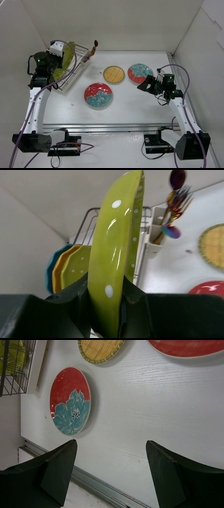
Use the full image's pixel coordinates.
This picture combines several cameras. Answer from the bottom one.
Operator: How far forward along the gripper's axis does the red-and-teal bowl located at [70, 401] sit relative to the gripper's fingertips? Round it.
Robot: 10 in.
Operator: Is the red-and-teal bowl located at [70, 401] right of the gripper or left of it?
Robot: Left.
